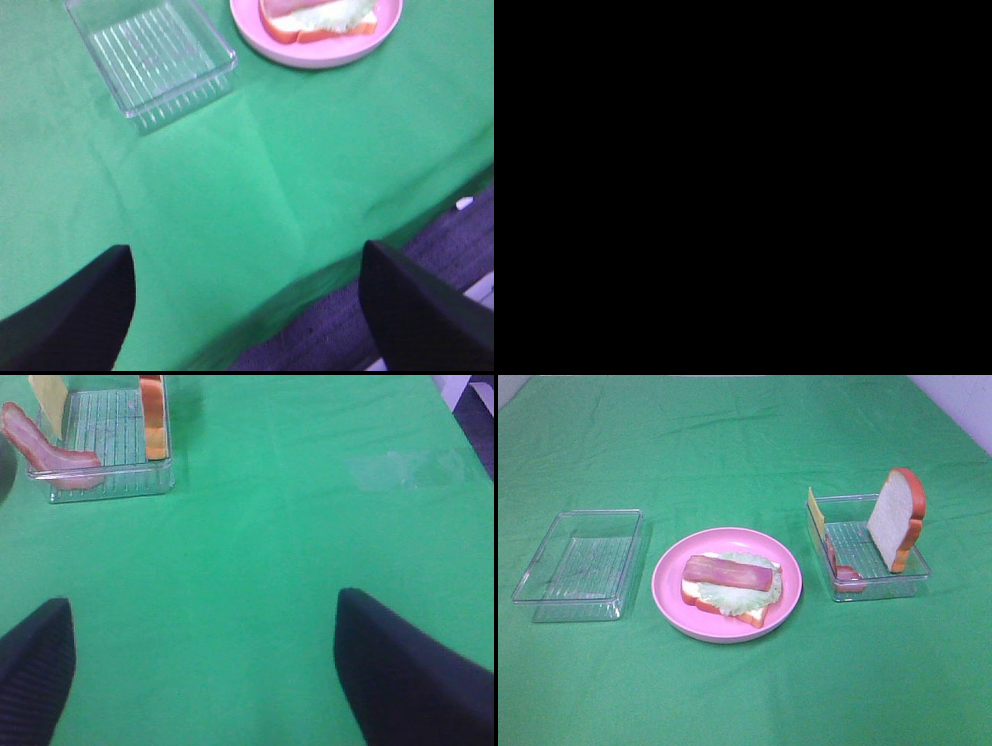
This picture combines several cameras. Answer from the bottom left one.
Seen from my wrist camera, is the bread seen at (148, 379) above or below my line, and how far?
27 millimetres up in the tool frame.
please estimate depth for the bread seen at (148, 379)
Looks like 414 millimetres.
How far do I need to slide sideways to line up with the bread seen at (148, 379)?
38 millimetres to the left, roughly.
